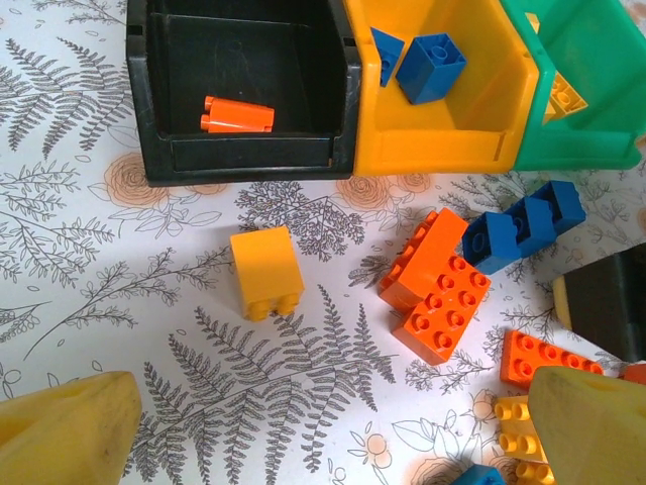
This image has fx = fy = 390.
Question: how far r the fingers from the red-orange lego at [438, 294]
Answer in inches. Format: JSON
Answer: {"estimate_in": 6.1}

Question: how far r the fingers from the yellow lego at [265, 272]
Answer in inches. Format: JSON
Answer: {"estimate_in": 4.6}

